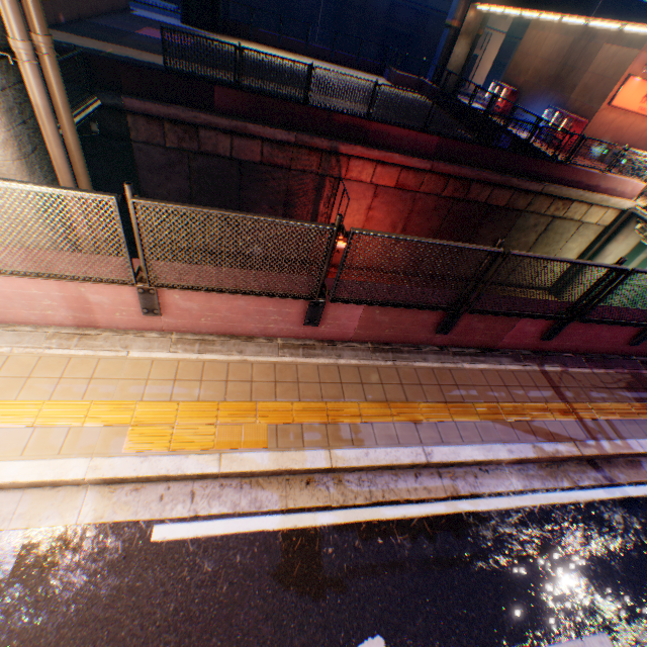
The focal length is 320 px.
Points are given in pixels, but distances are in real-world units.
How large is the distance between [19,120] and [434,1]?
46.6 m

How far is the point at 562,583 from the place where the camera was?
398 cm

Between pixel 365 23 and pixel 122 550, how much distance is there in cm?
4800

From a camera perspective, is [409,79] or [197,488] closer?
[197,488]

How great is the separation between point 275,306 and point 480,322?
12.0ft

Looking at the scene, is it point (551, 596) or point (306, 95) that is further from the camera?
point (306, 95)

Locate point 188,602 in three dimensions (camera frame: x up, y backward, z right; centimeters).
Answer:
(-270, -313, -131)

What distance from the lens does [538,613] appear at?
371 cm

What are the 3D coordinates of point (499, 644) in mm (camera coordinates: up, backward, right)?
(-3407, -3434, 1872)

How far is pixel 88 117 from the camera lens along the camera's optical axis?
1069cm

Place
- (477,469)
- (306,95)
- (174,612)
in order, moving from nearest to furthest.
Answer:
(174,612) → (477,469) → (306,95)

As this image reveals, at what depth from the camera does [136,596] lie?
10.1 feet

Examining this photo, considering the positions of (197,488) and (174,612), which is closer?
(174,612)

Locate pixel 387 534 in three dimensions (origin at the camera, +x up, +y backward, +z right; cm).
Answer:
(-256, -393, 78)

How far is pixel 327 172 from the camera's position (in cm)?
1391

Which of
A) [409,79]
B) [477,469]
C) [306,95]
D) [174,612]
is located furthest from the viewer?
[409,79]

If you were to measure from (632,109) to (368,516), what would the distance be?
102ft

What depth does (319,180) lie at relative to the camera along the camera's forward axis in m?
14.2

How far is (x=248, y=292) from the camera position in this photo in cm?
441

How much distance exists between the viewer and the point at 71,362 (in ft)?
14.2

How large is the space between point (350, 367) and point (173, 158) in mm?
12228

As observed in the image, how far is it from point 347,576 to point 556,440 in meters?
3.99

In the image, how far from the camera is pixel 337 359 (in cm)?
540
